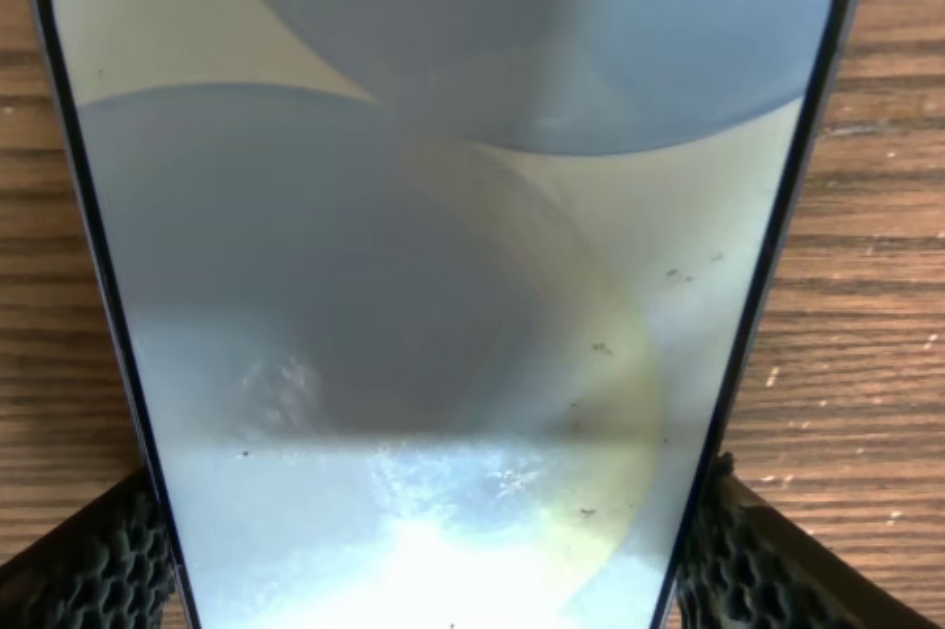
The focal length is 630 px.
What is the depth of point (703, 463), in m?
0.08
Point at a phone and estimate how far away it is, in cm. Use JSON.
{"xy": [442, 142], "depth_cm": 6.4}
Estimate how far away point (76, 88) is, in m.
0.06
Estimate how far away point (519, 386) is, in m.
0.08
